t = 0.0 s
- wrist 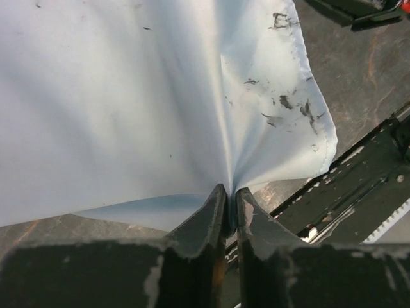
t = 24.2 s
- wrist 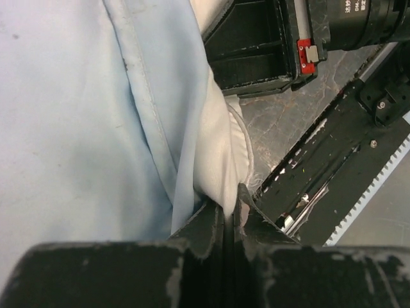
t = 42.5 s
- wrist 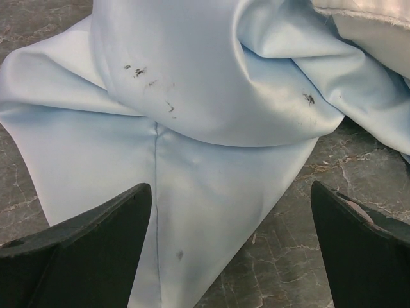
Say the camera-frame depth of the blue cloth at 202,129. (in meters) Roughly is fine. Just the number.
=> 0.17
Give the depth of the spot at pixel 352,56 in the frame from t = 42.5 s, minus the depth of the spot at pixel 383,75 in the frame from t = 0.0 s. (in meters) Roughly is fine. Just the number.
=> -0.24
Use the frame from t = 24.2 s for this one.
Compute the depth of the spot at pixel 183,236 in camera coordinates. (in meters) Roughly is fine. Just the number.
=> 0.08
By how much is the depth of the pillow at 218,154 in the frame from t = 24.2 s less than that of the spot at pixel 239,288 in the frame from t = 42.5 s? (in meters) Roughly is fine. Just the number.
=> 0.05
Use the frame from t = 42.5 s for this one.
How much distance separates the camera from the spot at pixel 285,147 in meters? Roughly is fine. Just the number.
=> 0.19
